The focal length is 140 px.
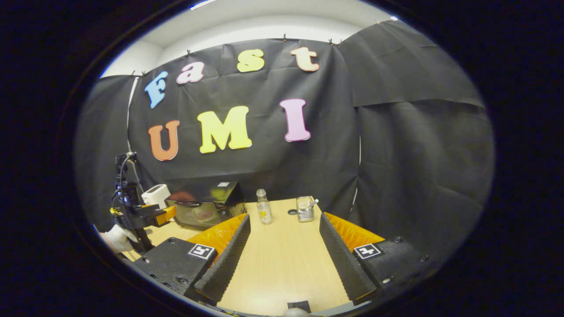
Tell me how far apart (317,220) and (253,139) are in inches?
25.67

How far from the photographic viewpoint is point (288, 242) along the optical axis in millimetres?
477

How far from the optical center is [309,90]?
83.4 centimetres

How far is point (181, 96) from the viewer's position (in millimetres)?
722

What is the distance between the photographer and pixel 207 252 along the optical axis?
6.3 cm

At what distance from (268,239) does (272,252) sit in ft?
0.287

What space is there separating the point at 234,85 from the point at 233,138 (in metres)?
0.446

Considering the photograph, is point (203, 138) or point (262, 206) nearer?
point (262, 206)

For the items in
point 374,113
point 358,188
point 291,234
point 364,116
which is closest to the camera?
point 291,234

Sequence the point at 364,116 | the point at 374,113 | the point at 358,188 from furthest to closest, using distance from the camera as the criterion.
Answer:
the point at 358,188
the point at 364,116
the point at 374,113

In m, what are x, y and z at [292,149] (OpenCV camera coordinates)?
(0.064, -0.091, 0.894)

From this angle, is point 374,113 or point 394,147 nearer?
point 394,147

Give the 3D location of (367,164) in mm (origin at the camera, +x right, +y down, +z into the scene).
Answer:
(576, 21, 829)

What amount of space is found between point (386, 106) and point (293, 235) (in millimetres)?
890

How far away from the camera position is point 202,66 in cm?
75.2

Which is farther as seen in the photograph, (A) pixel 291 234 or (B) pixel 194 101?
(B) pixel 194 101

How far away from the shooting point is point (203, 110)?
2.673 feet

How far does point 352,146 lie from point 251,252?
930mm

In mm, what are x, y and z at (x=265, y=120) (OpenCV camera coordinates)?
(-107, -302, 862)

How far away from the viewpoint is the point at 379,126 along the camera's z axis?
0.671m

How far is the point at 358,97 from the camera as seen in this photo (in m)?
0.785

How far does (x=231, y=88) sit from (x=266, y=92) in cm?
25.6

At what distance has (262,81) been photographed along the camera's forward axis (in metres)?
0.830
